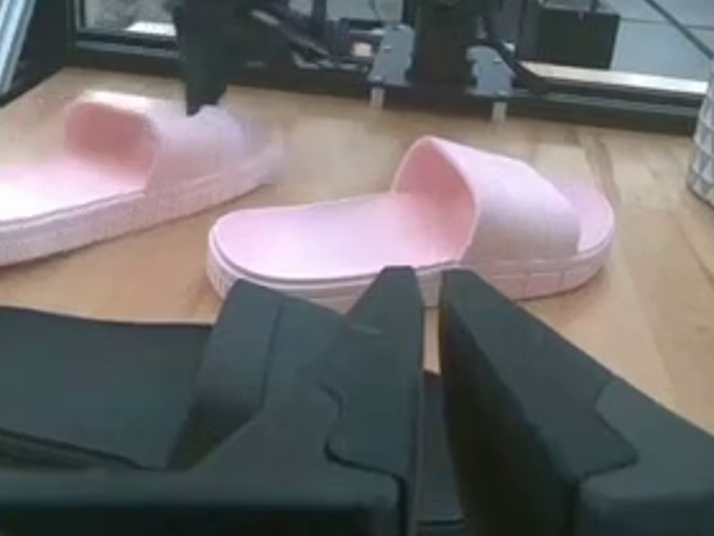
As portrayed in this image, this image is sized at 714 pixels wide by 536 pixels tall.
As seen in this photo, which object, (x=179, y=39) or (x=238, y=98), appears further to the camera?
(x=238, y=98)

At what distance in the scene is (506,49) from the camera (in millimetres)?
718

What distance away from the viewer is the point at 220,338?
30.1 cm

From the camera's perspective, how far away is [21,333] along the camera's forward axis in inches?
13.43

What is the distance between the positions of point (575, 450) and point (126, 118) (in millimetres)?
482

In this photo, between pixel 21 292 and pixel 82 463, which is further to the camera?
pixel 21 292

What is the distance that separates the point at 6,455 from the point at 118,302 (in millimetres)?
135

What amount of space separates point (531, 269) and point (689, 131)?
0.359 metres

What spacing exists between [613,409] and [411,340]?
0.86 inches

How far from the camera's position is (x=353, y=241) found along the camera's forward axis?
440 mm

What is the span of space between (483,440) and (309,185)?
0.486 m

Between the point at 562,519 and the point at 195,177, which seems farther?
the point at 195,177

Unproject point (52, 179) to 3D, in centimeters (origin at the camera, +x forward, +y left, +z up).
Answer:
(47.2, 17.6, 5.1)

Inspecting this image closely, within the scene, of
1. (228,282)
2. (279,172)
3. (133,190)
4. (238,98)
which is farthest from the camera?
(238,98)

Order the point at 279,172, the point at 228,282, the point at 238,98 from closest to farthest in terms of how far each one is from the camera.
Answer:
1. the point at 228,282
2. the point at 279,172
3. the point at 238,98

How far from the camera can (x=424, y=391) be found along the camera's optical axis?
340 mm

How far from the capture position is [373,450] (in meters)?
0.064

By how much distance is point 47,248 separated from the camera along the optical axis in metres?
0.442

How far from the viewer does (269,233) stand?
43.9 cm

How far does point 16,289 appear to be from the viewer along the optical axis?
0.425m

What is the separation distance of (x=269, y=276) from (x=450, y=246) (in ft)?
0.327

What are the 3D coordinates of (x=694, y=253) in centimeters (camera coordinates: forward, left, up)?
(52.6, -21.3, 1.0)

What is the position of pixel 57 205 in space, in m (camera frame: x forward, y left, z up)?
(0.438, 0.160, 0.034)
